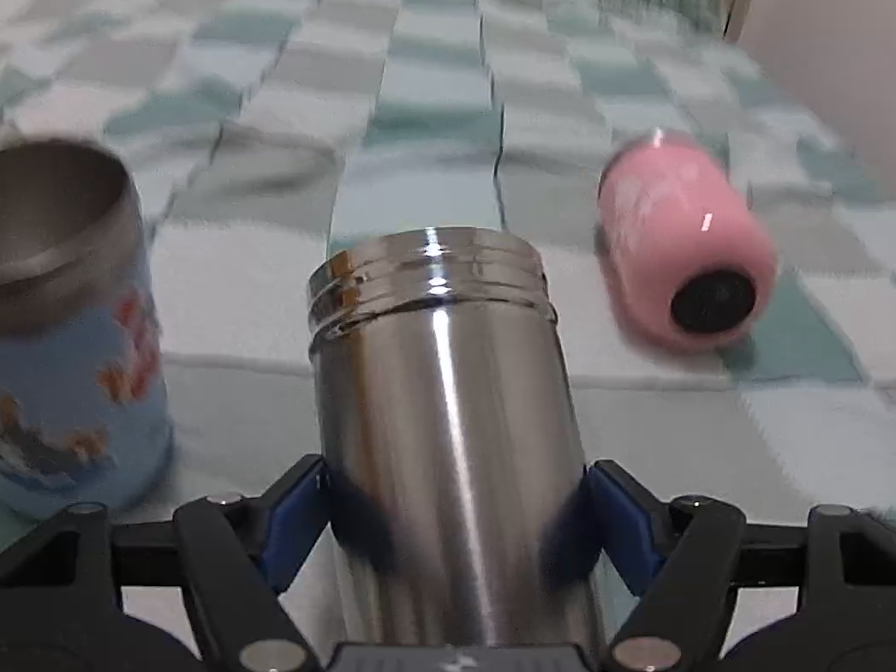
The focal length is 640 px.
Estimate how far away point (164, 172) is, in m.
0.367
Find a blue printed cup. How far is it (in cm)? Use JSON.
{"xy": [36, 340], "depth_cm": 13.9}
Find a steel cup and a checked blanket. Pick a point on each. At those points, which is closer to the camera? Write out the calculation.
Steel cup: at (444, 426), depth ≈ 12.4 cm
Checked blanket: at (850, 417), depth ≈ 30.1 cm
Compare the depths: 12.4 < 30.1
Closer to the camera: steel cup
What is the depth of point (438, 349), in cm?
12.9
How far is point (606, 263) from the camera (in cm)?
37.4
